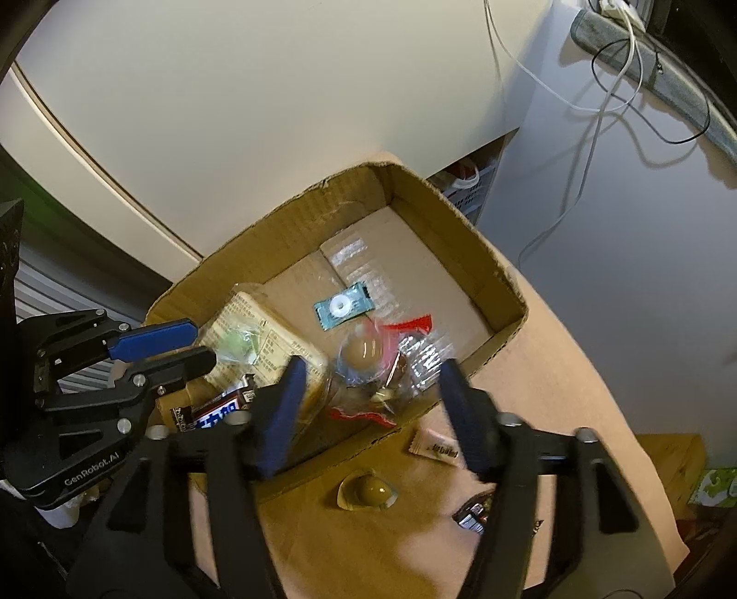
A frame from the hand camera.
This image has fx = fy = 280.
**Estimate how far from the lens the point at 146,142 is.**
14.1 cm

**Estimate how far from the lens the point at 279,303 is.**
23.9 cm

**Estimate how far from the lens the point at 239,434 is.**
6.7 cm

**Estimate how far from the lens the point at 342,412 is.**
17.4 cm

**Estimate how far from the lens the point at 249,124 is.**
19.5 cm

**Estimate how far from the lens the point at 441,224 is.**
20.9 cm

